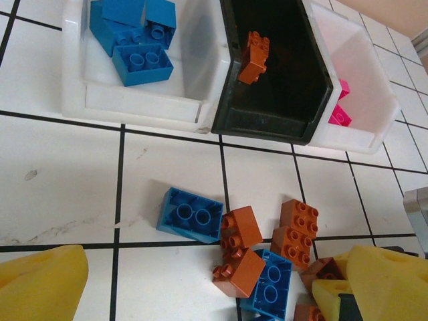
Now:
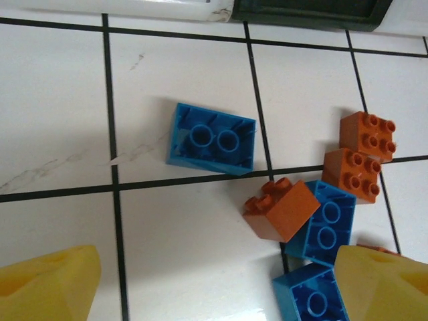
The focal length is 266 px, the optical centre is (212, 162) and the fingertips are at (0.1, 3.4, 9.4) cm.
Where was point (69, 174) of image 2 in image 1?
[83, 233]
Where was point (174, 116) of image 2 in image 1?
[167, 196]
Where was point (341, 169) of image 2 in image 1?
[283, 242]
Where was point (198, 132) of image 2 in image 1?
[182, 208]
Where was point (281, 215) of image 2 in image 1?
[238, 274]
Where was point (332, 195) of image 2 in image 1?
[275, 261]
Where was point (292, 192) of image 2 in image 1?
[246, 257]
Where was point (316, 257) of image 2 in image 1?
[262, 309]
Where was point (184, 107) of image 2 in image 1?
[175, 190]
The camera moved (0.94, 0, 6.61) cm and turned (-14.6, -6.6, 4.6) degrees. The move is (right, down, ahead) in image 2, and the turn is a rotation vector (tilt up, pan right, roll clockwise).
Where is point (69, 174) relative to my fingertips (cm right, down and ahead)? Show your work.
In image 1: (83, 233)
Lens distortion: small
Without the rotation = (83, 233) rotated by (14.6, 6.6, -4.6) degrees = (126, 170)
Disparity in x = 126 - 69 = 57 px
Pixels from centre = 126 - 212 = -86 px
Depth = (focal length * move right - pixels from centre * move ahead) / disparity = (266 * 0.94 - (-86) * 6.61) / 57 = (250.04 - (-568.46)) / 57 = 818.5 / 57 = 14.4 cm
Right of the camera = (x - centre x) * depth / focal length = (69 - 212) * 14.4 / 266 = -7.7 cm
Down from the camera = (y - centre y) * depth / focal length = (174 - 162) * 14.4 / 266 = 0.6 cm
From the fingertips = (right, down, depth) - fingertips = (-7.7, 0.6, 14.4) - (0.1, 3.4, 9.4) = (-7.8, -2.8, 5.0) cm
Between the fingers? no
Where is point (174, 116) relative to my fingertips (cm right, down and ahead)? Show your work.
In image 1: (167, 196)
Lens distortion: small
Without the rotation = (167, 196) rotated by (14.6, 6.6, -4.6) degrees = (198, 130)
Disparity in x = 198 - 174 = 24 px
Pixels from centre = 198 - 212 = -14 px
Depth = (focal length * move right - pixels from centre * move ahead) / disparity = (266 * 0.94 - (-14) * 6.61) / 24 = (250.04 - (-92.54)) / 24 = 342.58 / 24 = 14.3 cm
Right of the camera = (x - centre x) * depth / focal length = (174 - 212) * 14.3 / 266 = -2.0 cm
Down from the camera = (y - centre y) * depth / focal length = (116 - 162) * 14.3 / 266 = -2.5 cm
From the fingertips = (right, down, depth) - fingertips = (-2.0, -2.5, 14.3) - (0.1, 3.4, 9.4) = (-2.1, -5.9, 4.9) cm
Between the fingers? no
